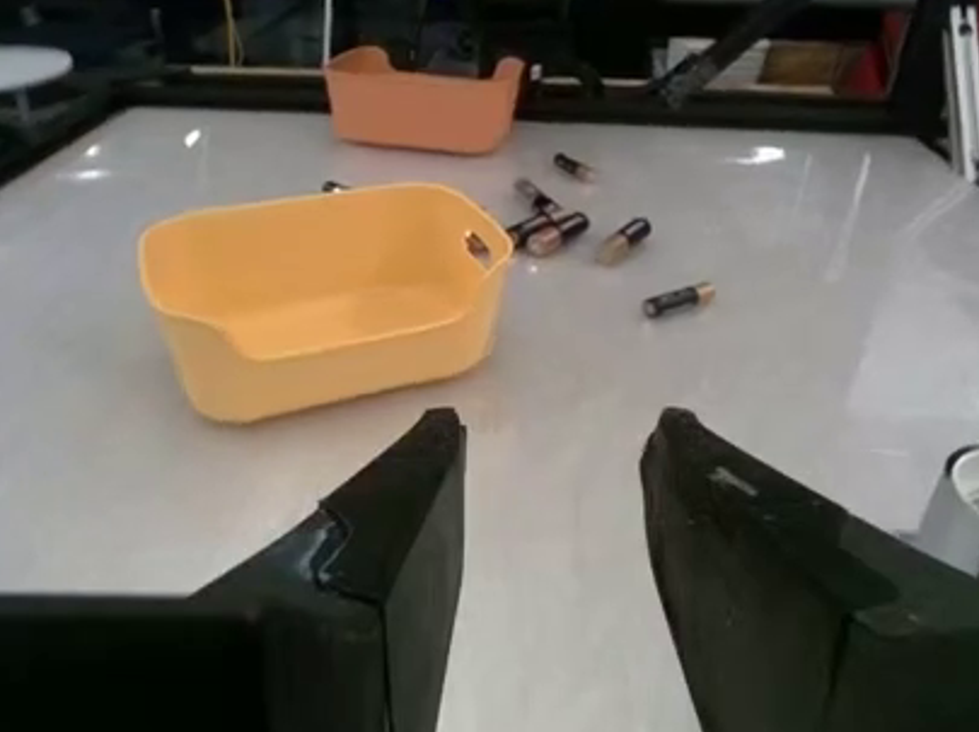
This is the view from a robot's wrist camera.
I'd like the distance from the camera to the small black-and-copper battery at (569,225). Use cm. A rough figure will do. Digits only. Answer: 48
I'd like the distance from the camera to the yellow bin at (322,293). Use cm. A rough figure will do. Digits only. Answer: 41
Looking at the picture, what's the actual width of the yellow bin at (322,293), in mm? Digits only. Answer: 153
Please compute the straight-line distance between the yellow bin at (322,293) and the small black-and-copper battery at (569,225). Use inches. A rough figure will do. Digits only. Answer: 6
